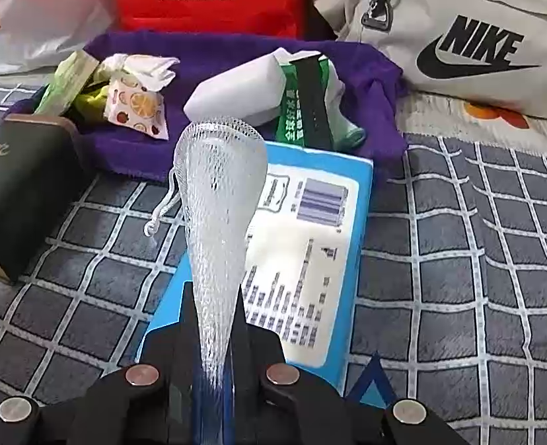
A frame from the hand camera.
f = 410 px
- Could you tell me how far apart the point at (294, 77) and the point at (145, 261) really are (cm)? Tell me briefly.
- Straight-line distance, the point at (294, 77) to the point at (145, 261): 20.8cm.
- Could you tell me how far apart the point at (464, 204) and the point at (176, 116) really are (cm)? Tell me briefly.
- Straight-line distance, the point at (464, 204) to the point at (176, 116): 26.6cm.
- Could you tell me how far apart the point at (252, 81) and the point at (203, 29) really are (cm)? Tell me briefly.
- Straight-line distance, the point at (252, 81) to the point at (203, 29): 17.4cm.
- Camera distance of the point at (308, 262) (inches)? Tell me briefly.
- The point at (308, 262) appears at a camera distance of 7.8in.
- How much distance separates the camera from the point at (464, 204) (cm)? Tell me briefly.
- The range from the camera to the point at (464, 204) is 29.0cm.
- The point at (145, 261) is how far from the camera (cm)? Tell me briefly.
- Looking through the camera, the point at (145, 261) is about 26.5cm away.
